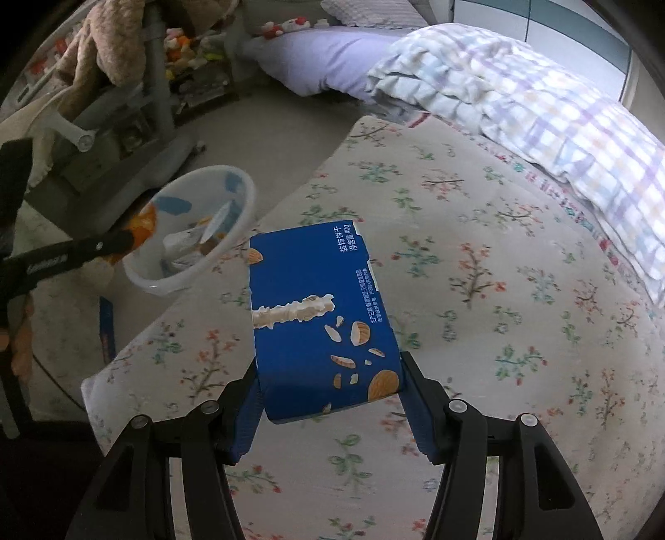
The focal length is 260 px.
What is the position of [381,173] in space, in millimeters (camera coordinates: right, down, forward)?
(49, -125, 245)

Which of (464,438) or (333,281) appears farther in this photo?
(333,281)

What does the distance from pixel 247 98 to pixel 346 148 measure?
4.761 ft

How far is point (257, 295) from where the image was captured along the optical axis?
112 mm

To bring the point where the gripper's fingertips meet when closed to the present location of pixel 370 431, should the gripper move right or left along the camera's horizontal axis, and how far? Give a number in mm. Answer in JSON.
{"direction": "right", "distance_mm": 21}

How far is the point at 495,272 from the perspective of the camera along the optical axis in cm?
18.6

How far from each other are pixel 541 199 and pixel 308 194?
0.279 meters

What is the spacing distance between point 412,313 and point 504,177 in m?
0.224

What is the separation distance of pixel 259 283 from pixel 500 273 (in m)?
0.190

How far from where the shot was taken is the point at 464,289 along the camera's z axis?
0.596ft

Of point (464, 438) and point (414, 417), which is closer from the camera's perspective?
point (464, 438)

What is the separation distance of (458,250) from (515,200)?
0.400 feet

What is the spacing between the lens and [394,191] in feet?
0.760

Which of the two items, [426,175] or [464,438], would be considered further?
[426,175]

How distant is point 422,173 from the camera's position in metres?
0.243

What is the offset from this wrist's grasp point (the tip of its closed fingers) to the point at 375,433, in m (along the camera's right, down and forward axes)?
(0.025, 0.052, 0.013)

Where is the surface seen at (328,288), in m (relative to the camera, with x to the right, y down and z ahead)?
(-0.003, -0.002, 0.116)

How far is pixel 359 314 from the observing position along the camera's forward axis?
0.111m

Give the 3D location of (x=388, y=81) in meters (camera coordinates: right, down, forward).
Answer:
(0.099, -0.390, 0.346)

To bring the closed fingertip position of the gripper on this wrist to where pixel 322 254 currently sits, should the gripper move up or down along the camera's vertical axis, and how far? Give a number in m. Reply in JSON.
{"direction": "up", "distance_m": 0.055}

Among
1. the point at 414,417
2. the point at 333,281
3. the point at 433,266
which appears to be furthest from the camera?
the point at 433,266

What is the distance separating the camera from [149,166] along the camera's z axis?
0.702 meters

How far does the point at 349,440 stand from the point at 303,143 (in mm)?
941

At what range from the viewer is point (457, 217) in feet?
0.699

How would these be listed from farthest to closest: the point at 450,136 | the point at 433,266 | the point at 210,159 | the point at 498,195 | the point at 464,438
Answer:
the point at 210,159, the point at 450,136, the point at 498,195, the point at 433,266, the point at 464,438

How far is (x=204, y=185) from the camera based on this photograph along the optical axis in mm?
306

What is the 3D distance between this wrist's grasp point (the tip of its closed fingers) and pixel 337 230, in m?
0.069
